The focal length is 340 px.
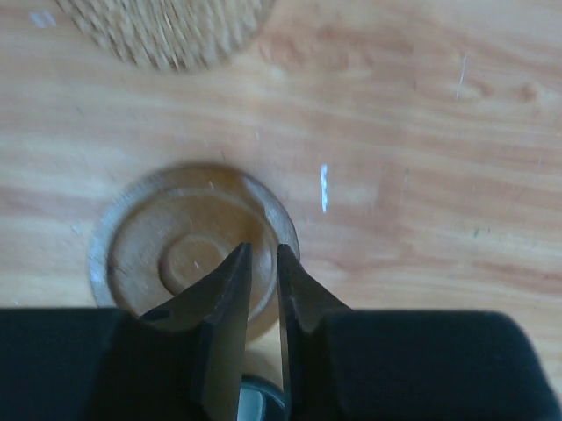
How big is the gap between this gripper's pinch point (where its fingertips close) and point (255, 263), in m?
0.045

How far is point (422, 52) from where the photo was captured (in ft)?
0.603

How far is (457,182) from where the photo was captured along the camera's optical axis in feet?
0.678

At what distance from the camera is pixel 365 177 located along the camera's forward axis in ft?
0.640

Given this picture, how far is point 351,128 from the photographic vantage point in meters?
0.187

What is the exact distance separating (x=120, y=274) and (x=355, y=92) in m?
0.159

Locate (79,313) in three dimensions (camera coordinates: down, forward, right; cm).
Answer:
(1.1, 3.4, -2.0)

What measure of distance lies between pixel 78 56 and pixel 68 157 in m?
0.047

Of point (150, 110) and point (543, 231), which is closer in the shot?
point (150, 110)

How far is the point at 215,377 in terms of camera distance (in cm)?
6.8

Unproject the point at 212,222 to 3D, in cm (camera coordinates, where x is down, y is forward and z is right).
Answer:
(0.7, 17.9, -3.4)

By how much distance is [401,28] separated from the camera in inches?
7.04

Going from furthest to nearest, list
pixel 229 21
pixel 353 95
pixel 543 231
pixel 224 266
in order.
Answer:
pixel 543 231, pixel 353 95, pixel 229 21, pixel 224 266

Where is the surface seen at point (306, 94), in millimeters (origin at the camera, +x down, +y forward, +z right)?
(-60, 178, 15)

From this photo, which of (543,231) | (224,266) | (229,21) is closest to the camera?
(224,266)

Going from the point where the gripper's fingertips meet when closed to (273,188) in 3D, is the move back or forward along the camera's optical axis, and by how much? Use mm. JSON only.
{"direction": "forward", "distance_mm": 38}

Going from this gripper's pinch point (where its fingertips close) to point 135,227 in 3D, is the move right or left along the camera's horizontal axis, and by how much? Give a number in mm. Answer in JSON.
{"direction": "left", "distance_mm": 68}

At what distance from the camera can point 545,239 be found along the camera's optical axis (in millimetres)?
229

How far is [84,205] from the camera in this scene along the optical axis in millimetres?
171

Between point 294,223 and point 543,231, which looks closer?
point 294,223

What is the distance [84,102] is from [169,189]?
0.184ft

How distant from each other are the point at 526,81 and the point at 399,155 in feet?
0.292

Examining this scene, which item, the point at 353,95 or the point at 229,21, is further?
the point at 353,95

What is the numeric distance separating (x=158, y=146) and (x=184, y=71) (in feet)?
0.127

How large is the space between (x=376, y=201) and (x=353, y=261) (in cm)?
3.9

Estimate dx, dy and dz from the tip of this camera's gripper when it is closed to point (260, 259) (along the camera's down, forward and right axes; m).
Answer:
(0.009, 0.043, -0.004)

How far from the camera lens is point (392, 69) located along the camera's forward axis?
183 mm
